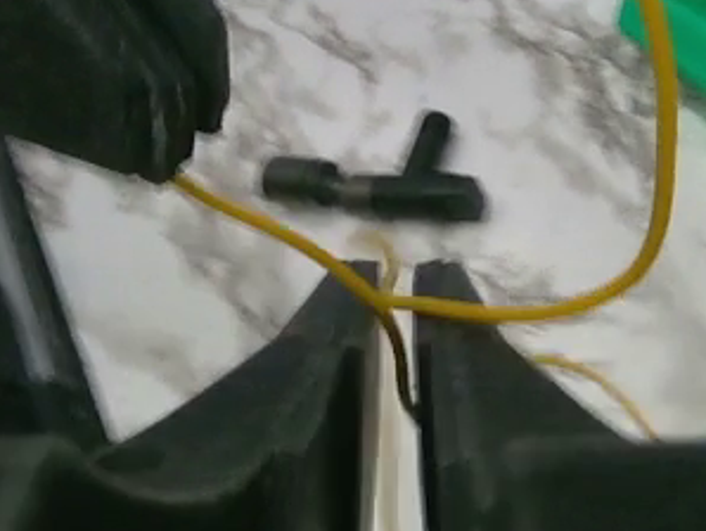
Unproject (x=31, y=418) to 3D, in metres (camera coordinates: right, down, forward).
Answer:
(-0.164, 0.077, 0.506)

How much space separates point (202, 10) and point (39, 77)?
1.6cm

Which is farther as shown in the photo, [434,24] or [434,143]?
[434,24]

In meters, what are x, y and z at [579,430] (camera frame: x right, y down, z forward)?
(0.019, 0.014, 0.079)

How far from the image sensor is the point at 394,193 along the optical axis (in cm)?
47.0

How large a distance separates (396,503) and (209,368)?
0.134 m

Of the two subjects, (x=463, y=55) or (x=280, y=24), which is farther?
(x=280, y=24)

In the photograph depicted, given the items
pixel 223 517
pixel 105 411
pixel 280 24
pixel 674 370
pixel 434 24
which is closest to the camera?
pixel 223 517

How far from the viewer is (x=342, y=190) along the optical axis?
0.489 m

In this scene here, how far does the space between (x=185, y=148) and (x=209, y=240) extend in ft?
1.498

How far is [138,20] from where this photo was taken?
0.282 ft

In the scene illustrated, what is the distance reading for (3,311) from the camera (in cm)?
56.7

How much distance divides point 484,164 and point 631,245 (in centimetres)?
9.6

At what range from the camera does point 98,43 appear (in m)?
0.082

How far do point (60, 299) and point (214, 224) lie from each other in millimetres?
106

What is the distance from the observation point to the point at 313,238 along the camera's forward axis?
50.8cm

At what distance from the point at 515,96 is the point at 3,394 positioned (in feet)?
1.022

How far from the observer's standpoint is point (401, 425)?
43.1cm

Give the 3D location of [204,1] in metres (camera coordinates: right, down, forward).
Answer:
(-0.014, -0.025, 0.089)

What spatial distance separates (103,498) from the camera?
0.042m

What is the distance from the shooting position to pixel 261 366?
101 millimetres

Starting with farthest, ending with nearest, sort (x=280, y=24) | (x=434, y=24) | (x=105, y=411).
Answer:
(x=280, y=24)
(x=434, y=24)
(x=105, y=411)

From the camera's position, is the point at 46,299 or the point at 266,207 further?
the point at 46,299
